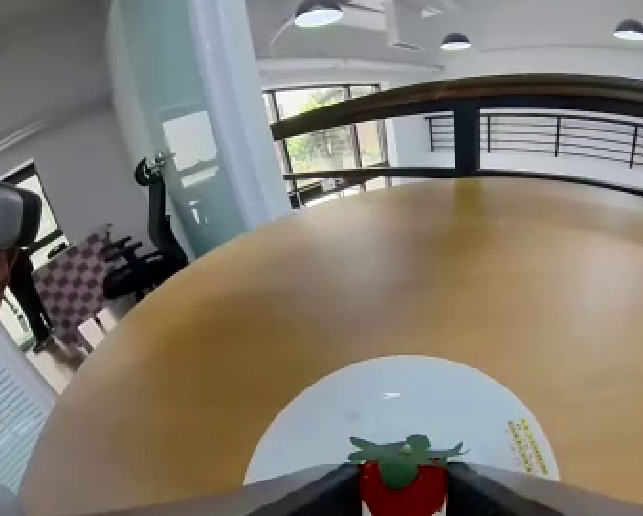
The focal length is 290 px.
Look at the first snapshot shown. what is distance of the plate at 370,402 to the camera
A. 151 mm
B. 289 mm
A
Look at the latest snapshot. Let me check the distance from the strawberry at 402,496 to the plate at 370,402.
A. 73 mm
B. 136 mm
A
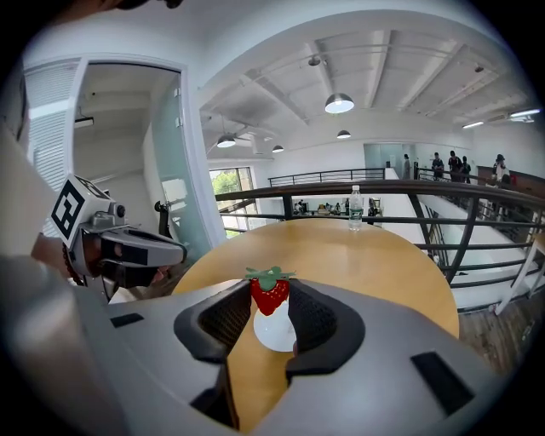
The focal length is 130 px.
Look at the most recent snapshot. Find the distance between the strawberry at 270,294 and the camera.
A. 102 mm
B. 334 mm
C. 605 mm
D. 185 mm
A
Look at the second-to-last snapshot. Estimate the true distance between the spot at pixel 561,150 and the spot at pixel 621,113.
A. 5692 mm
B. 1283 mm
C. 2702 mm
A
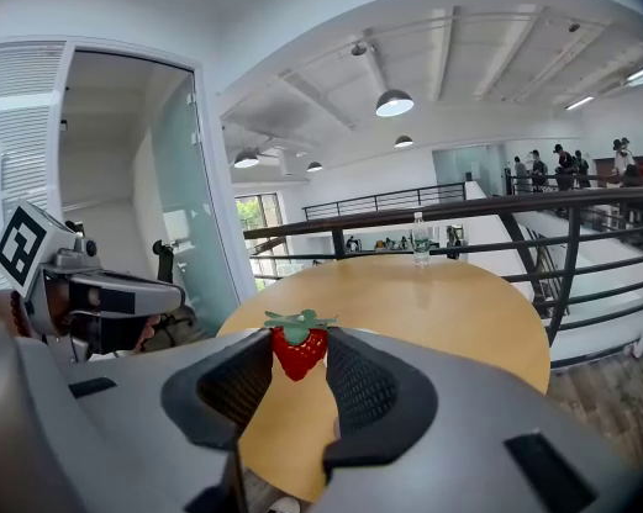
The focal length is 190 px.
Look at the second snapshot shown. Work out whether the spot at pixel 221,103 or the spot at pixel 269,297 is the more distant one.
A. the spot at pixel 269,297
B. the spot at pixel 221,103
B
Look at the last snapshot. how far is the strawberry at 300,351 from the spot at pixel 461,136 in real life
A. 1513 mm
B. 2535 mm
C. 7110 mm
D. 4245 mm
C
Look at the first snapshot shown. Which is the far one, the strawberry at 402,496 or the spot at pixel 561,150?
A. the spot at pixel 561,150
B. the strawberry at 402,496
A
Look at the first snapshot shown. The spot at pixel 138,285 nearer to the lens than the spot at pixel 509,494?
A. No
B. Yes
A
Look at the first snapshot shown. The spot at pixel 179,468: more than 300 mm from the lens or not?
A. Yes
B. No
B
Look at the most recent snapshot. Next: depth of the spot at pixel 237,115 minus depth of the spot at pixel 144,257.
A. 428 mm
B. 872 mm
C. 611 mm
A
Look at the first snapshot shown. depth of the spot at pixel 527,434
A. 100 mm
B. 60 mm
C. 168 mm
A
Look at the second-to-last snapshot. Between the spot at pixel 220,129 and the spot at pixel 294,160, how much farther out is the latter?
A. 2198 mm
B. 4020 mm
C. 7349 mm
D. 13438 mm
A
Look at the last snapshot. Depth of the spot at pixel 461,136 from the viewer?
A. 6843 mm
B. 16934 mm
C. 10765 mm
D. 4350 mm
D
